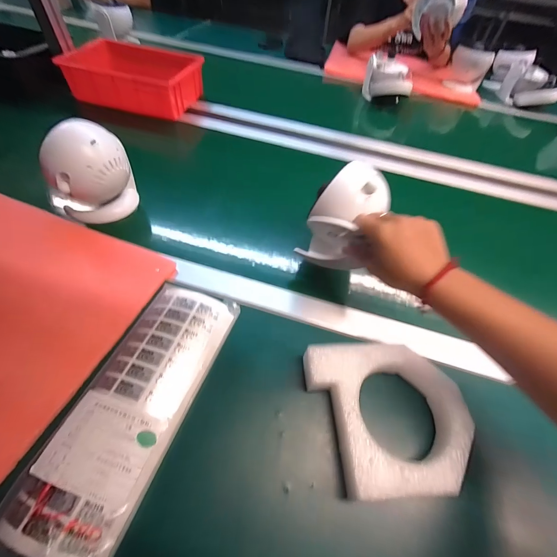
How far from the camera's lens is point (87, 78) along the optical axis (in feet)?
2.12

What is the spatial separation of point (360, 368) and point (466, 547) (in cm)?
24.7

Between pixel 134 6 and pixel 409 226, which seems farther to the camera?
pixel 134 6

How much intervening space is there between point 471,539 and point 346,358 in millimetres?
260

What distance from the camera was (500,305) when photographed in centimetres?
25.5

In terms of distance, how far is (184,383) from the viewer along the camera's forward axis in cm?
31.5

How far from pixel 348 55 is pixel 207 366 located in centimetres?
123.9

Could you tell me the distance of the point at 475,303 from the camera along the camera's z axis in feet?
0.86

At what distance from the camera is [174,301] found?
0.36 m

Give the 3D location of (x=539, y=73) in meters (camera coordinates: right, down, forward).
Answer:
(0.851, -0.669, 0.915)

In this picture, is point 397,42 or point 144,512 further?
point 397,42

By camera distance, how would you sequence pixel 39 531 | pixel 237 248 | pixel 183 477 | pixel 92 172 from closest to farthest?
1. pixel 39 531
2. pixel 183 477
3. pixel 92 172
4. pixel 237 248

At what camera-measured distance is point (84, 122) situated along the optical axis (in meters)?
0.41

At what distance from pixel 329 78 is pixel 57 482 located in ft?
3.94

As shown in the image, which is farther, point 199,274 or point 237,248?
point 237,248

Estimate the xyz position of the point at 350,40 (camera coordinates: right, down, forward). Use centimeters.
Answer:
(26.9, -89.2, 105.4)

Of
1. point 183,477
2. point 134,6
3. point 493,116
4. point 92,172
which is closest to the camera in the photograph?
point 183,477

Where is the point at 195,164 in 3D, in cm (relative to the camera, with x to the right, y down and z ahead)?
(-20.4, -28.2, 69.2)

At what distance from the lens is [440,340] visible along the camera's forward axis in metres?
0.38

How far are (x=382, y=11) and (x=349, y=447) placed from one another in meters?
1.43

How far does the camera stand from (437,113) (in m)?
1.02

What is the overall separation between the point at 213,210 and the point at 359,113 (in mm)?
613

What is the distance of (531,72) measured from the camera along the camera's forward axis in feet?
3.01
